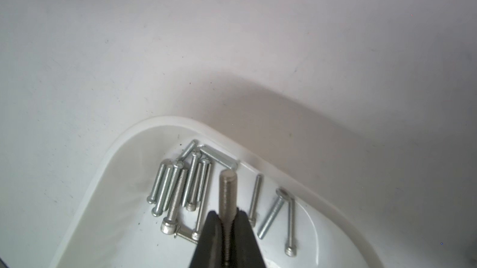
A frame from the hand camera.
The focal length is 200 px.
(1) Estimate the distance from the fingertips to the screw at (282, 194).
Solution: ~7.3 cm
